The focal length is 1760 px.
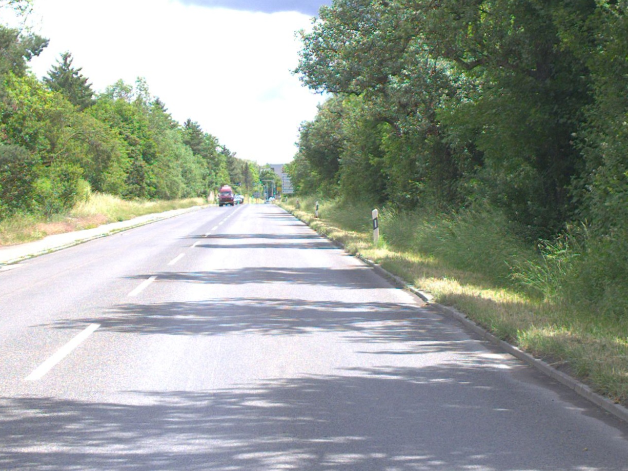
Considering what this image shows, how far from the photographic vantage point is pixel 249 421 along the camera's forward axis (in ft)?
38.4

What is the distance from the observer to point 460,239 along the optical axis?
42926 millimetres

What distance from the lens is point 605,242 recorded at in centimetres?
2615

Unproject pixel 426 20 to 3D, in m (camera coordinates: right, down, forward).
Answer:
(2.24, -4.26, 35.00)

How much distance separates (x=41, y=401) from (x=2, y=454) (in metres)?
2.64

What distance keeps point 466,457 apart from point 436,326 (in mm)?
10051

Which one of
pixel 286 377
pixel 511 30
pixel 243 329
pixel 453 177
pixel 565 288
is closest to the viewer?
pixel 286 377

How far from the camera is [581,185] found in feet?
105

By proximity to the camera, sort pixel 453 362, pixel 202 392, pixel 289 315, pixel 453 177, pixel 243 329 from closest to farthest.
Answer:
pixel 202 392
pixel 453 362
pixel 243 329
pixel 289 315
pixel 453 177

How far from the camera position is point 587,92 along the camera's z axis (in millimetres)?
31207

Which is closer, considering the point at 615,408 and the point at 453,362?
the point at 615,408

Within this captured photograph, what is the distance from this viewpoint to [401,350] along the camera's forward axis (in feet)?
57.1

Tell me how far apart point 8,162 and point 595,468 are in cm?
4960

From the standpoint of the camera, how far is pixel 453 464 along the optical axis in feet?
32.7

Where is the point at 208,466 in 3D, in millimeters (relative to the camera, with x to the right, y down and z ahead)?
(-591, 1287, 9840)

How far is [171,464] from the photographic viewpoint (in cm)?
992

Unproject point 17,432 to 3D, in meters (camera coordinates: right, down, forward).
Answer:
(-1.90, 1.26, 11.21)

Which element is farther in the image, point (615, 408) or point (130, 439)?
point (615, 408)

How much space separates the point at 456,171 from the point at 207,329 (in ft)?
109

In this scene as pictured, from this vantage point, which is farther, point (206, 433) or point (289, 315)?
point (289, 315)

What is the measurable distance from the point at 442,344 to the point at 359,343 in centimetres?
86

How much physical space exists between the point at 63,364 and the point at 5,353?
1.54 metres

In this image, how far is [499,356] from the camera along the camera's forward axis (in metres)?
16.7
